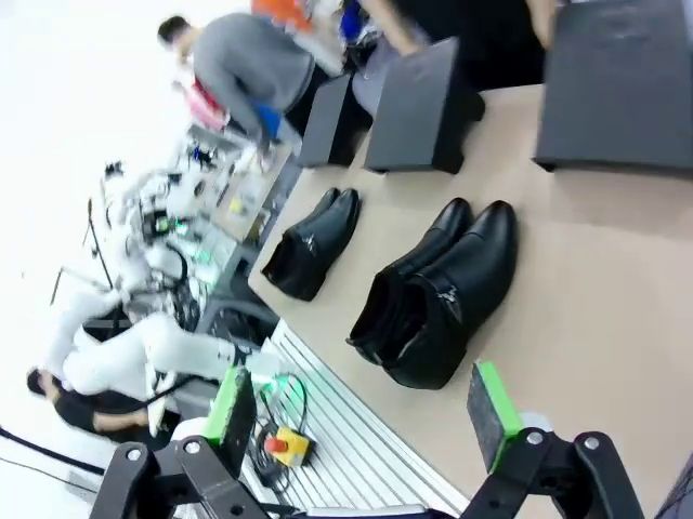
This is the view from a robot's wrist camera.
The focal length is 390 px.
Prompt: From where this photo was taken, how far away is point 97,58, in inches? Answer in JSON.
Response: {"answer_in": 142.2}

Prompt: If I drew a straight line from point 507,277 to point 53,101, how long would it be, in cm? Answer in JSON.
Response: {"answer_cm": 526.7}

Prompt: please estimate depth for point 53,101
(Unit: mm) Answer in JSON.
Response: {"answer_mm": 3500}

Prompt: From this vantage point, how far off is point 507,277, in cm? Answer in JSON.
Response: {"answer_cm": 47.1}

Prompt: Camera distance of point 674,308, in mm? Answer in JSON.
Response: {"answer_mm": 292}

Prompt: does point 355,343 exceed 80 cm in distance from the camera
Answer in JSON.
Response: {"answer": false}

